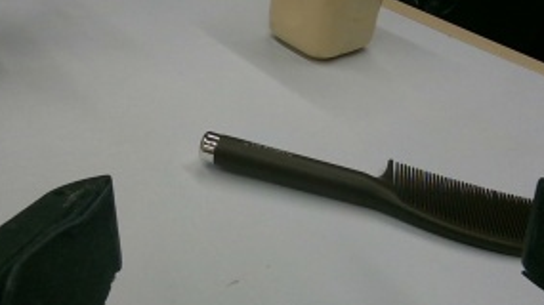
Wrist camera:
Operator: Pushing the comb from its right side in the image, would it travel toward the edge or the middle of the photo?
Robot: the middle
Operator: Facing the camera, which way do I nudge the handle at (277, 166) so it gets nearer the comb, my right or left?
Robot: left
